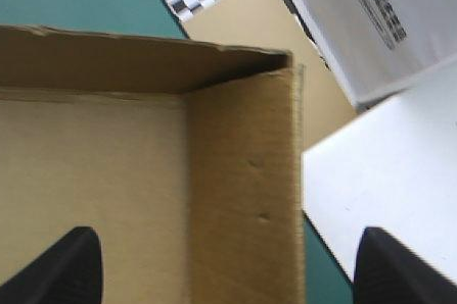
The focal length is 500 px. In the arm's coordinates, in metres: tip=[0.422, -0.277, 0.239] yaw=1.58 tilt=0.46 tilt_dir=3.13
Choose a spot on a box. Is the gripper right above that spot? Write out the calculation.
Box: pixel (46, 164)
Going straight down, the gripper lands at: (218, 217)
Error right in the picture: about -0.098 m
Error up in the picture: about 0.027 m
Picture right, in the arm's axes = (cos(yaw), sin(yaw)) = (cos(1.58), sin(1.58)) = (-0.009, 1.000)
Picture up, in the arm's axes = (-sin(yaw), cos(yaw)) = (-1.000, -0.009)
Move = error right * picture right + error up * picture up = -0.098 * (-0.009, 1.000) + 0.027 * (-1.000, -0.009) = (-0.026, -0.098) m
New position = tip + move = (0.422, -0.277) + (-0.026, -0.098) = (0.396, -0.375) m
Length of the move = sqrt((-0.026)^2 + (-0.098)^2) = 0.101 m
Lined up (within 0.02 m)? 0.101 >= 0.02, so no
